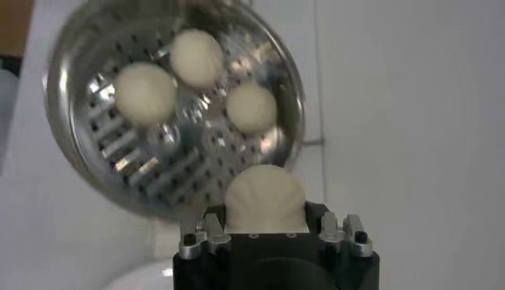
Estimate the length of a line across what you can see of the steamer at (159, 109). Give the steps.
True size ≈ 28.7 cm
Edges: (46, 109), (303, 109)
Apparent size = 303 - 46 = 257 px
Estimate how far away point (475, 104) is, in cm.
35.3
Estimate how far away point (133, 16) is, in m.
0.35
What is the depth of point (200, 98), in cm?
38.5
